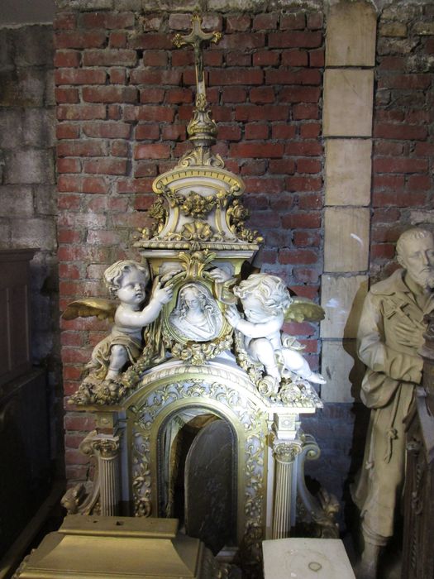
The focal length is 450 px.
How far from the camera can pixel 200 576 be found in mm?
1590

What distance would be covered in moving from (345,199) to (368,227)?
0.62 ft

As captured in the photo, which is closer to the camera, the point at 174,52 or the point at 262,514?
the point at 262,514

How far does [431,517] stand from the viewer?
1539 mm

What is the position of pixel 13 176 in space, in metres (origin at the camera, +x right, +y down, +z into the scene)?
(-1.24, -0.69, 2.76)

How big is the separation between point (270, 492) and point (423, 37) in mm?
2373

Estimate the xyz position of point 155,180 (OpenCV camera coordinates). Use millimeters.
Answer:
(-254, -451, 1877)

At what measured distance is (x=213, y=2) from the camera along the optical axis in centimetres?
234

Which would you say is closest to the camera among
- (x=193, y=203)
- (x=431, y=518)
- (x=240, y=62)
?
(x=431, y=518)

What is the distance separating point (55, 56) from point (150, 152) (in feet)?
2.25

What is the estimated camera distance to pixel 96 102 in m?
2.40

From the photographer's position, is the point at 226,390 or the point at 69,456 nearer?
the point at 226,390

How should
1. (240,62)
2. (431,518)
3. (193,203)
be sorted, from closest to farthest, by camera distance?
(431,518)
(193,203)
(240,62)

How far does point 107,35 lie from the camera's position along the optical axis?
236 centimetres

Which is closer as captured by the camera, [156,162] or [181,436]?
[181,436]

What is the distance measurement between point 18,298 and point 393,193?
2.13 m

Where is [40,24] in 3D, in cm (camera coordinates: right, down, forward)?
(-104, -156, 267)

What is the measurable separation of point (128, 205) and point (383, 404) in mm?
1642

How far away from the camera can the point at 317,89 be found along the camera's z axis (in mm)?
2373

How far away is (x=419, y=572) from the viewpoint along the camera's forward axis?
1.62 metres

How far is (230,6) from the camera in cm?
235

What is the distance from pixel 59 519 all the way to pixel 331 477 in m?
1.63

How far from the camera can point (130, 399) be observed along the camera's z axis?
193cm
